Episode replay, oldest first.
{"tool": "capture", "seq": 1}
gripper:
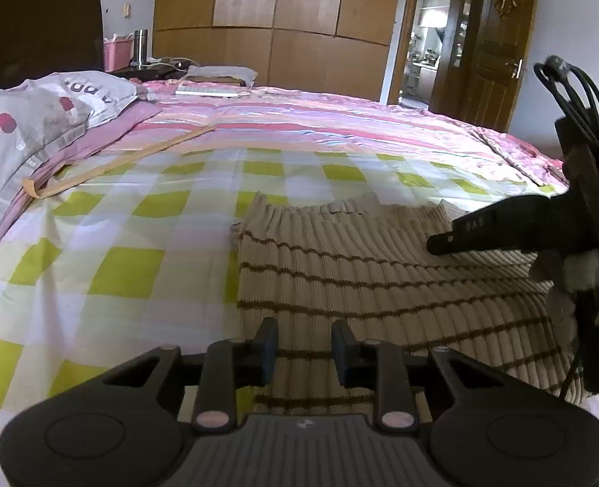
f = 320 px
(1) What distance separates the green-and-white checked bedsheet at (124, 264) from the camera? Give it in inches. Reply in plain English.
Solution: Around 9.3 inches.
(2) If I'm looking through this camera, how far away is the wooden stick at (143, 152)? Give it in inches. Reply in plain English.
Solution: It's 18.8 inches away.
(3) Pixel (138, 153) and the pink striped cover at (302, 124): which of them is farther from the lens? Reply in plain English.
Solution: I think the pink striped cover at (302, 124).
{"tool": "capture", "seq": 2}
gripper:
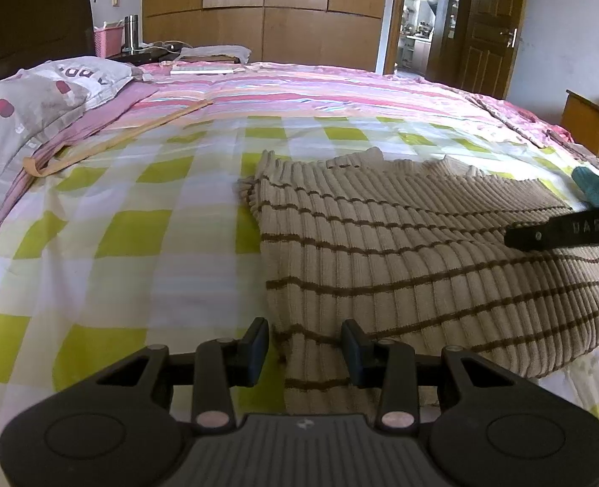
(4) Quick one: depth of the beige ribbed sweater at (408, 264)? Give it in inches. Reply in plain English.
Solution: The depth is 7.5 inches.
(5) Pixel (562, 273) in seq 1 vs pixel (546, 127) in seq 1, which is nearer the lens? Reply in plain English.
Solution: Pixel (562, 273) in seq 1 is nearer.
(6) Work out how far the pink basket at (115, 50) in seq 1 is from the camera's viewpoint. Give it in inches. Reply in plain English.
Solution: 39.6 inches.
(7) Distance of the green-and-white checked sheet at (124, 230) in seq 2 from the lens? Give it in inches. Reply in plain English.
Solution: I'd estimate 9.1 inches.
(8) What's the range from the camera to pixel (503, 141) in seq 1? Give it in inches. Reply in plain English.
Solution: 41.3 inches.
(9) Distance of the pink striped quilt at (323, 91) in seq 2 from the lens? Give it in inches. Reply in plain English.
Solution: It's roughly 28.1 inches from the lens.
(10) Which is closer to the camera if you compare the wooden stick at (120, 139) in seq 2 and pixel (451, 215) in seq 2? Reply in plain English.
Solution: pixel (451, 215) in seq 2
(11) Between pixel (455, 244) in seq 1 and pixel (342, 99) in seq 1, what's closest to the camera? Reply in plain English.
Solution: The nearer one is pixel (455, 244) in seq 1.
